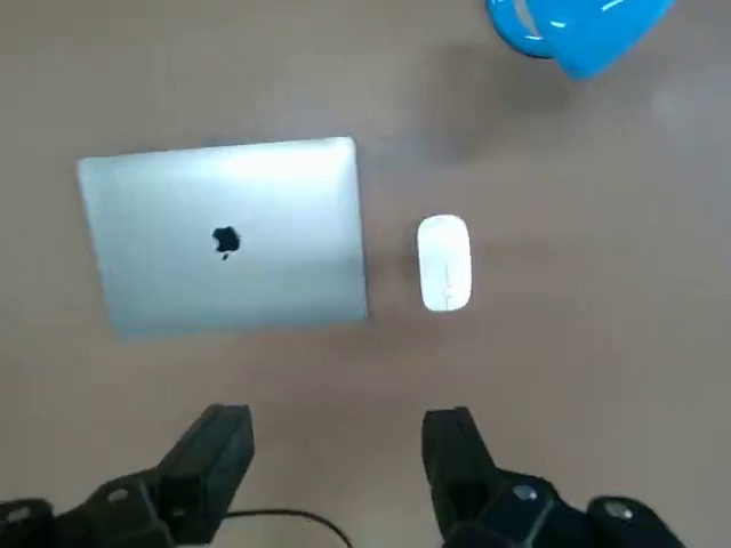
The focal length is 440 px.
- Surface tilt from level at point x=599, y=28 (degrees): 29°
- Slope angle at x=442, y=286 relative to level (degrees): 4°
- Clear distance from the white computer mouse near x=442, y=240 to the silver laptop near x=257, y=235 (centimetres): 6.1cm
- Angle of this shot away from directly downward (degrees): 11°
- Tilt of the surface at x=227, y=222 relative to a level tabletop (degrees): 0°
